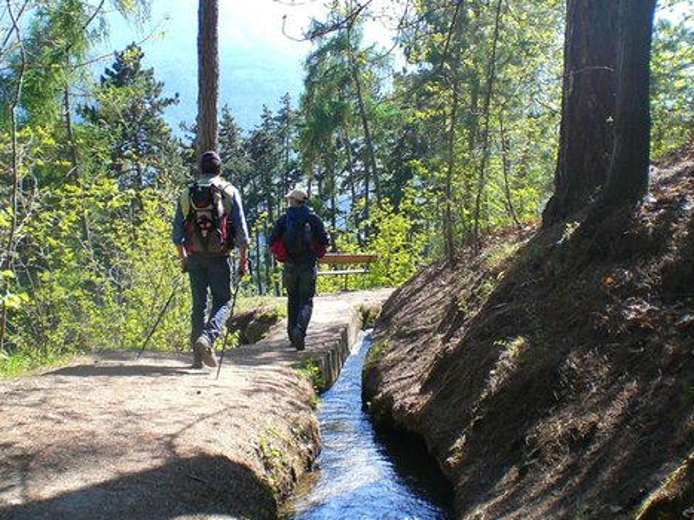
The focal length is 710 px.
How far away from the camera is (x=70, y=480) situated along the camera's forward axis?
13.2 ft

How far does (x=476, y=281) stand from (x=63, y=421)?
15.8 feet

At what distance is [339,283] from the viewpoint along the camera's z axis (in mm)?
22809

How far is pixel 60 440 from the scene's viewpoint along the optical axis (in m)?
4.62

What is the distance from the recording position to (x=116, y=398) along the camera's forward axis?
19.0 ft

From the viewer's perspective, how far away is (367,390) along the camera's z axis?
8.37 metres

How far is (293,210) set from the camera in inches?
342

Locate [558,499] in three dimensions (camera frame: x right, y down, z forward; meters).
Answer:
(1.08, 1.23, 3.61)

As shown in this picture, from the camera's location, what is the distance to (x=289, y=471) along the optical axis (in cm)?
540

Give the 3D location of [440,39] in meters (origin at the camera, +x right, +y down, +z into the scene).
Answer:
(1.28, -3.02, 9.70)

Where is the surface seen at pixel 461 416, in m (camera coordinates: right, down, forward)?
(0.88, 1.20, 5.39)

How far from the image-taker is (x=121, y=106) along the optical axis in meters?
11.5

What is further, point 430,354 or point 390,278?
point 390,278

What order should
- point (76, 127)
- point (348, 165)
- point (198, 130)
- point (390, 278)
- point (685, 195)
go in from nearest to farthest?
point (685, 195)
point (198, 130)
point (390, 278)
point (76, 127)
point (348, 165)

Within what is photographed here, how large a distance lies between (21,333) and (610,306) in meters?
15.2

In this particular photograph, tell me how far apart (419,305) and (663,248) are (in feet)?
17.6

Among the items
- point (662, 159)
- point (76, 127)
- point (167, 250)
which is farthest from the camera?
point (76, 127)

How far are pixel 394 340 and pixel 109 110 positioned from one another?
235 inches

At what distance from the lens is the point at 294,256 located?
878 cm

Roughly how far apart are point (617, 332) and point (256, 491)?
2546 mm

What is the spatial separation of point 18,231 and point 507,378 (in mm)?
6129

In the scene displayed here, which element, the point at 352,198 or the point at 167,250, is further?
the point at 352,198
